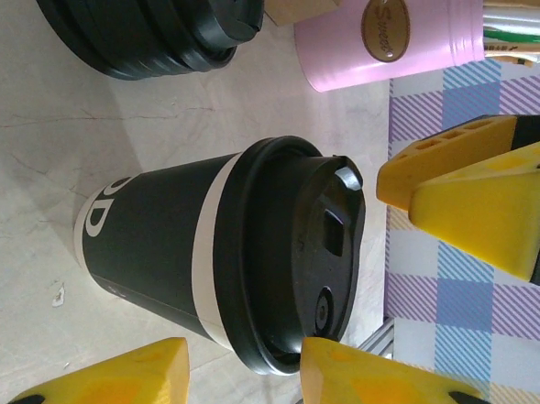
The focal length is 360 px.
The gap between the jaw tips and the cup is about 1.1 inches.
